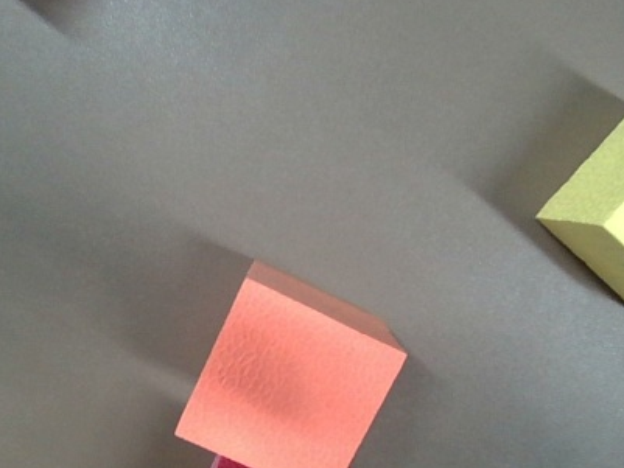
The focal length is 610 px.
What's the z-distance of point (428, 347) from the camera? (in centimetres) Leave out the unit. 26.0
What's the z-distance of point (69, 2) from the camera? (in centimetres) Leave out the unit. 24.9
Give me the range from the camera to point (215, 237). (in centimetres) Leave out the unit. 25.6
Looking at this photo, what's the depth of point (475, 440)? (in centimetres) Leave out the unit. 26.3
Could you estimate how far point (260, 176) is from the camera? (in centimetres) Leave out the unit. 25.5
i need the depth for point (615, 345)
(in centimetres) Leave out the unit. 26.2
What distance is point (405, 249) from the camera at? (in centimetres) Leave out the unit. 25.8
